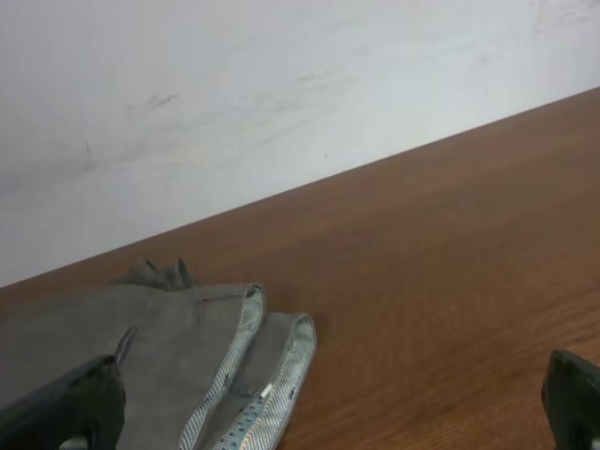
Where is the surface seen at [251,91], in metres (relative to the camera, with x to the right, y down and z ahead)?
(-0.062, -0.175, 0.573)

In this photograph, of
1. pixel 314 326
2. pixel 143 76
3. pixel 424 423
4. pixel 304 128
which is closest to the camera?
pixel 424 423

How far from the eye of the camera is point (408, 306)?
0.361 meters

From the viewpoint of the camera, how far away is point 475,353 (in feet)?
0.988

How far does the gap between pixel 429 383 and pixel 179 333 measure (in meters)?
0.188

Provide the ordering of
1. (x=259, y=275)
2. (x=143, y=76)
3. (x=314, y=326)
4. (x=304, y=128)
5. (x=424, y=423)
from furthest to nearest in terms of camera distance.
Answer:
(x=304, y=128) → (x=143, y=76) → (x=259, y=275) → (x=314, y=326) → (x=424, y=423)

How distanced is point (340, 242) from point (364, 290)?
0.307 feet

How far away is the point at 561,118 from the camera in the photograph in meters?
0.601

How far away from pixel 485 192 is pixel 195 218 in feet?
1.286

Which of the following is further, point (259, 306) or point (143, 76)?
point (143, 76)

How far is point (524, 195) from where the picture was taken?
45.7 centimetres

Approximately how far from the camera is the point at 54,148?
1.837 ft

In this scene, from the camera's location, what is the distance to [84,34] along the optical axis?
51.3cm

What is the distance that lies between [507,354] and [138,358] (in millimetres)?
264

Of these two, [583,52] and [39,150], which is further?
[583,52]

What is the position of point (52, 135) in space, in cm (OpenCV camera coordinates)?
(-30.1, -11.0, 55.3)

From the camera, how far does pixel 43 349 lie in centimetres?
35.5

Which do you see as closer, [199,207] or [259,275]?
[259,275]

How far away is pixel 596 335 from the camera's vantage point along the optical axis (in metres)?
0.282

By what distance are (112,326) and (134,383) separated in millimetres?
75

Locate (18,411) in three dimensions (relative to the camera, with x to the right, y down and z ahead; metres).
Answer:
(-0.044, 0.029, 0.072)

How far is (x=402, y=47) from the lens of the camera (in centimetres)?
58.3

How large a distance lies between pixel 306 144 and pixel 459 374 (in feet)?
1.327
